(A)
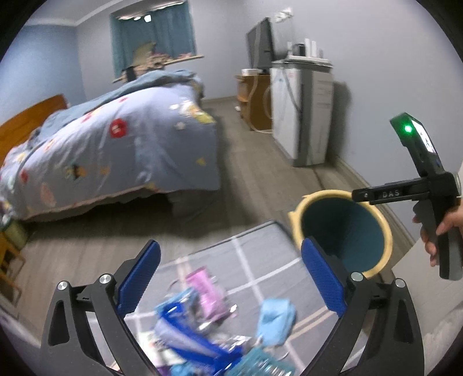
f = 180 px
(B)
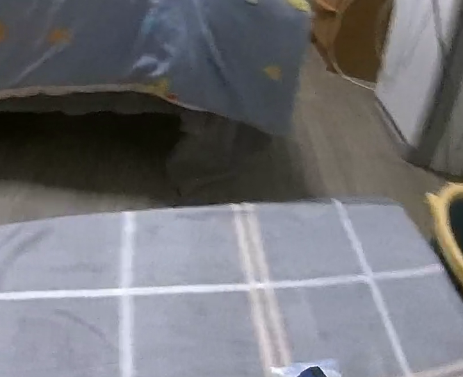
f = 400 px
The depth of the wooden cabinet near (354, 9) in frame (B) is 1.461m.
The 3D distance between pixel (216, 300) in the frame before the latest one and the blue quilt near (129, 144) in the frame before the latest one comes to 0.559m.
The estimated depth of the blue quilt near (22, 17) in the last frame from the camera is 0.642m.
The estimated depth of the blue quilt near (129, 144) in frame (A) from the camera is 0.543m.
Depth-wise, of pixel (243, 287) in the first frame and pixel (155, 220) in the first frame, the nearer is pixel (243, 287) in the first frame.
